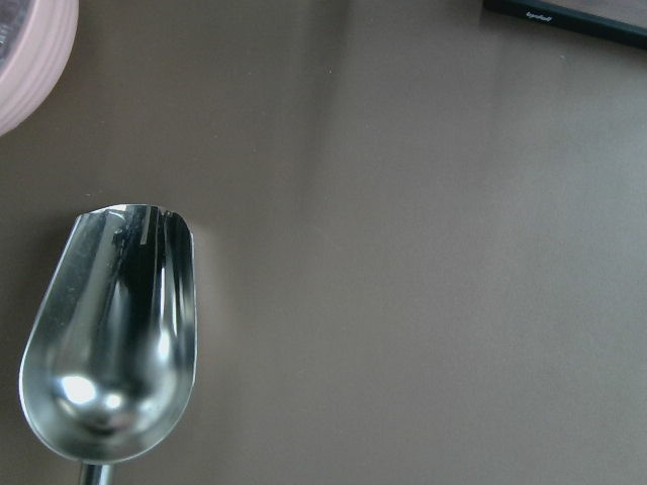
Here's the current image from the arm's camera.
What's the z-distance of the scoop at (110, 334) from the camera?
Approximately 0.270 m
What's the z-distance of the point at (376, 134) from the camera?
Approximately 0.297 m
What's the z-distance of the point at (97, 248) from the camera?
Approximately 0.274 m
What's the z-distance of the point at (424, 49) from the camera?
Approximately 0.295 m
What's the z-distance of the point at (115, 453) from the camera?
Approximately 0.257 m
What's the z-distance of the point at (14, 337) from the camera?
Approximately 0.298 m
